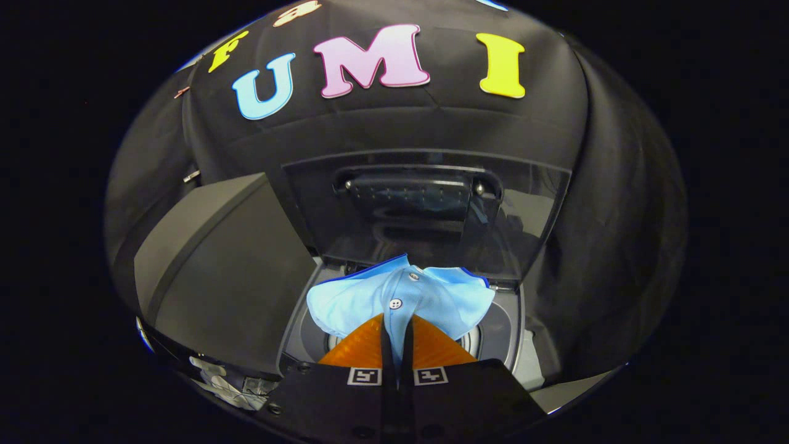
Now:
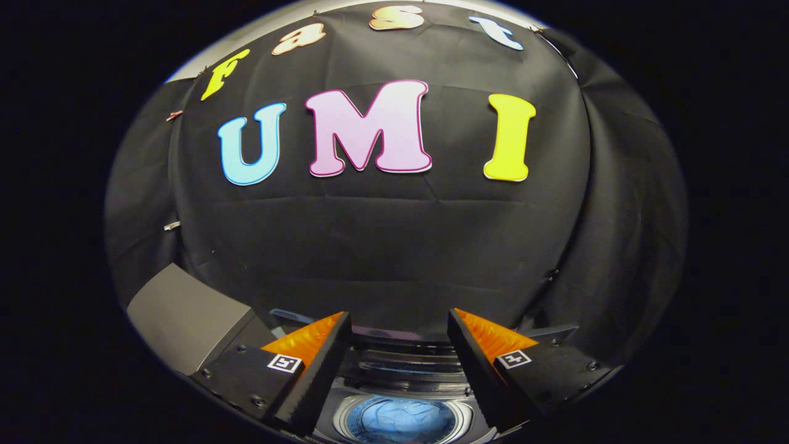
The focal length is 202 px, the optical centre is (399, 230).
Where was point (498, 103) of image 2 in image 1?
[486, 39]
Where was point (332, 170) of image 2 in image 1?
[341, 91]
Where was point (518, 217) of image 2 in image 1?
[519, 129]
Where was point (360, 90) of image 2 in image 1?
[361, 35]
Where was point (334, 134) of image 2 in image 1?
[341, 65]
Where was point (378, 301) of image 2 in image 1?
hidden
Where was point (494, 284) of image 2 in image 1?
hidden
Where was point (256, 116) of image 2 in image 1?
[268, 66]
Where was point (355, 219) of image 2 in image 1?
[365, 130]
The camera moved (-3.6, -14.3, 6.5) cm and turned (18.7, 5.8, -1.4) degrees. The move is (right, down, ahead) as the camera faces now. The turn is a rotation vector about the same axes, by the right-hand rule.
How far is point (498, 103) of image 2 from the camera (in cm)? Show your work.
Same point in image 1: (486, 39)
Lens distortion: too large to triangulate
Depth by eye ~ 42.6 cm
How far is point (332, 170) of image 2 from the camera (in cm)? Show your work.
Same point in image 1: (341, 91)
Lens distortion: too large to triangulate
Depth by eye ~ 54.9 cm
